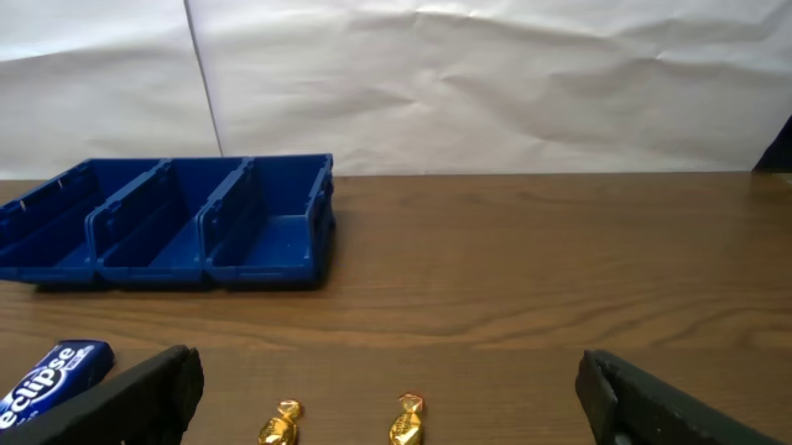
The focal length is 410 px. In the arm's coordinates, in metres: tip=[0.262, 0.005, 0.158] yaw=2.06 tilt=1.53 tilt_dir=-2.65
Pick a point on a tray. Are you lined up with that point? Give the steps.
Tray: at (173, 275)
Spot straight below the gripper: below the picture
Gap right in the picture: about -0.210 m
Gap up in the picture: about 0.220 m
Picture right, in the arm's axes = (cos(yaw), sin(yaw)) = (cos(2.06), sin(2.06)) = (-0.470, 0.883)
Picture up, in the arm's axes = (-sin(yaw), cos(yaw)) = (-0.883, -0.470)
Move = gap right * picture right + gap up * picture up = -0.210 * (-0.470, 0.883) + 0.220 * (-0.883, -0.470) = (-0.096, -0.289) m
New position = tip + move = (0.262, 0.005) + (-0.096, -0.289) = (0.166, -0.284) m
Length of the move = sqrt((-0.096)^2 + (-0.289)^2) = 0.305 m
Lined up (within 0.02 m)? 0.305 >= 0.02, so no
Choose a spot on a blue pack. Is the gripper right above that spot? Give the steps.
Blue pack: at (51, 378)
Spot straight below the gripper: below the picture
Gap right in the picture: about -0.240 m
Gap up in the picture: about 0.107 m
Picture right, in the arm's axes = (cos(yaw), sin(yaw)) = (cos(2.06), sin(2.06)) = (-0.470, 0.883)
Picture up, in the arm's axes = (-sin(yaw), cos(yaw)) = (-0.883, -0.470)
Move = gap right * picture right + gap up * picture up = -0.240 * (-0.470, 0.883) + 0.107 * (-0.883, -0.470) = (0.018, -0.262) m
New position = tip + move = (0.262, 0.005) + (0.018, -0.262) = (0.280, -0.257) m
Length of the move = sqrt(0.018^2 + (-0.262)^2) = 0.263 m
Lined up (within 0.02 m)? 0.263 >= 0.02, so no
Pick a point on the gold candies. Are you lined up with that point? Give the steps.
Gold candies: at (281, 424)
Spot straight below the gripper: below the picture
Gap right in the picture: about -0.081 m
Gap up in the picture: about 0.088 m
Picture right, in the arm's axes = (cos(yaw), sin(yaw)) = (cos(2.06), sin(2.06)) = (-0.470, 0.883)
Picture up, in the arm's axes = (-sin(yaw), cos(yaw)) = (-0.883, -0.470)
Move = gap right * picture right + gap up * picture up = -0.081 * (-0.470, 0.883) + 0.088 * (-0.883, -0.470) = (-0.040, -0.113) m
New position = tip + move = (0.262, 0.005) + (-0.040, -0.113) = (0.222, -0.108) m
Length of the move = sqrt((-0.040)^2 + (-0.113)^2) = 0.120 m
Lined up (within 0.02 m)? 0.120 >= 0.02, so no
